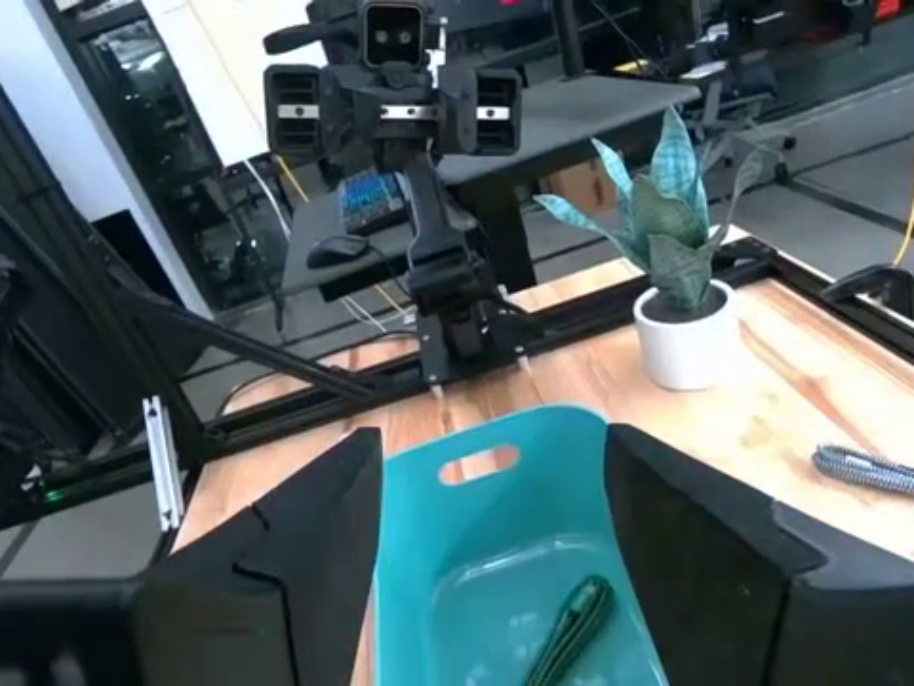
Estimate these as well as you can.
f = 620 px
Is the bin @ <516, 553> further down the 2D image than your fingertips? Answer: Yes.
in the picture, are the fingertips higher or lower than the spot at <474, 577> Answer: Higher.
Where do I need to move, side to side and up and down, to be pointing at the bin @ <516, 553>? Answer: 4.8 cm to the right, then 26.8 cm down.
